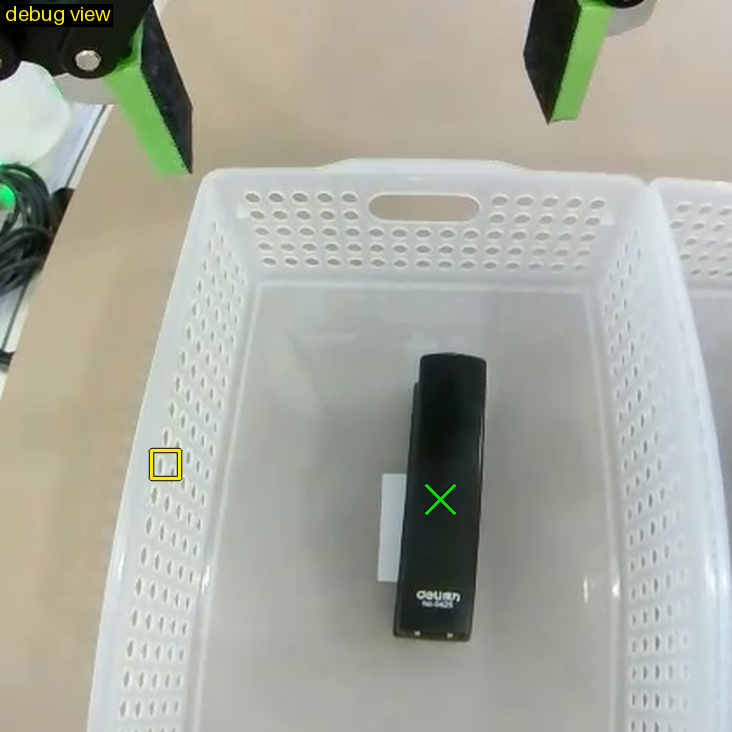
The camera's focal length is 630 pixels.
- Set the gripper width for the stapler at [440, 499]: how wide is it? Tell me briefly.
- 2.8 centimeters, roughly.
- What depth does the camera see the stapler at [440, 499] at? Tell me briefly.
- Depth: 23.5 centimeters.
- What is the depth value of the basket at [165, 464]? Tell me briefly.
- Estimated at 23.7 centimeters.
